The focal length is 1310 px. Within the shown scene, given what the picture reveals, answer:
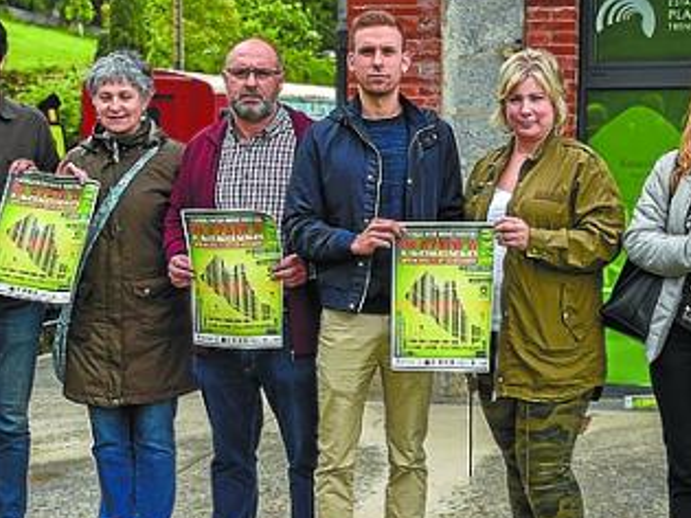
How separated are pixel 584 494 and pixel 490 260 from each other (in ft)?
8.21

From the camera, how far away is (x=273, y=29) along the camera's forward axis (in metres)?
49.2

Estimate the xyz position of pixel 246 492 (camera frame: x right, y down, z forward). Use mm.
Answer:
(-384, 910, 5117)

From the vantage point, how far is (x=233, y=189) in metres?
4.94

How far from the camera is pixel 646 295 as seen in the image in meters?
4.35

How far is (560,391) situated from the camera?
14.5 feet

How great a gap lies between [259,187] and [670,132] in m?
4.11

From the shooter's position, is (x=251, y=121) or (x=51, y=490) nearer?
(x=251, y=121)

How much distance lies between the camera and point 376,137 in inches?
181

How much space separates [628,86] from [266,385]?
4.25m

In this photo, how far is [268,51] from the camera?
16.1 feet

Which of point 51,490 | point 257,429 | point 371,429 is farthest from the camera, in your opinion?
point 371,429

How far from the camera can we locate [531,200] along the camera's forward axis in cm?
440

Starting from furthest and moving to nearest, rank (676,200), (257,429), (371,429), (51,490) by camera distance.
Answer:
(371,429)
(51,490)
(257,429)
(676,200)

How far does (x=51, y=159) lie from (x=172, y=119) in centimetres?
1131

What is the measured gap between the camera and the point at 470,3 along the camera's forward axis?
8.31 m

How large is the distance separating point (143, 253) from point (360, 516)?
181cm

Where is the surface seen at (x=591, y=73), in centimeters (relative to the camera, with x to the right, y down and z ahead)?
(158, -119, 836)

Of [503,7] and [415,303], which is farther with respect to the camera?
[503,7]

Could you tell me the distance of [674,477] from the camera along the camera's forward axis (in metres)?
4.36

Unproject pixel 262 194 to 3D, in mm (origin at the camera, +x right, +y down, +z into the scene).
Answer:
(-312, -243, 4909)

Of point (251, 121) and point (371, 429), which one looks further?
point (371, 429)

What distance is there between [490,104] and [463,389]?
1884 mm
